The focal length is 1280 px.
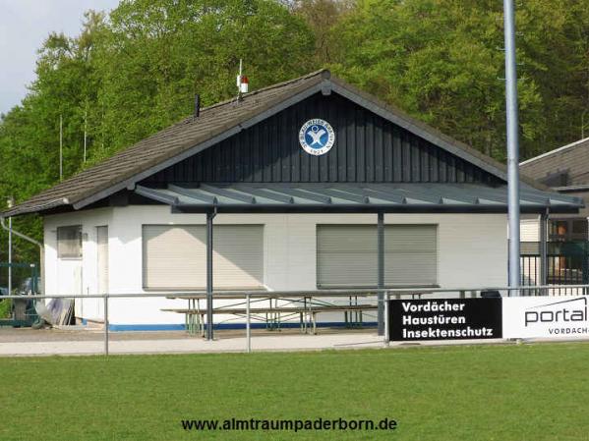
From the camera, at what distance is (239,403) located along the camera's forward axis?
14.8 m

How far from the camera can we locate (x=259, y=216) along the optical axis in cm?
2883

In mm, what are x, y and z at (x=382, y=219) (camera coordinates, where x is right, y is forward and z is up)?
(1788, 26124, 20)

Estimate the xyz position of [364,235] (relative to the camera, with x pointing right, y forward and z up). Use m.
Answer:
(1.61, 29.56, -0.34)

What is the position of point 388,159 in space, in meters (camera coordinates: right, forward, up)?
(2.19, 29.69, 1.42)

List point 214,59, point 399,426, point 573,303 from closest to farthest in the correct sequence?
point 399,426 < point 573,303 < point 214,59

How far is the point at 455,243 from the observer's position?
30014mm

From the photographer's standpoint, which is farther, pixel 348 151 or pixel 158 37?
pixel 158 37

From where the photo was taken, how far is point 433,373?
18015 millimetres

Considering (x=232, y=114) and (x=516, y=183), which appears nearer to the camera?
(x=516, y=183)

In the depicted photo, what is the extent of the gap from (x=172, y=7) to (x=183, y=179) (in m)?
30.6

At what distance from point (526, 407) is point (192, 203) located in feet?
37.5

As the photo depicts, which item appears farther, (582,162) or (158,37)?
(158,37)

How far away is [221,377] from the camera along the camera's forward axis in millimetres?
17735

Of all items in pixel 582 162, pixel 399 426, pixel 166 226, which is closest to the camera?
pixel 399 426

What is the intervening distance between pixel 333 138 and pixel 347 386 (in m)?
13.4

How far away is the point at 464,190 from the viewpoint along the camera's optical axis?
29311 mm

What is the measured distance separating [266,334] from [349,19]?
4050 cm

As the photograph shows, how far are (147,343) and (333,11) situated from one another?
170ft

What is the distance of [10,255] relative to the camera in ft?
192

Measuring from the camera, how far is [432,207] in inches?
1040

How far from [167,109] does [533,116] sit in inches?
700

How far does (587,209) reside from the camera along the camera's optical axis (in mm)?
35497
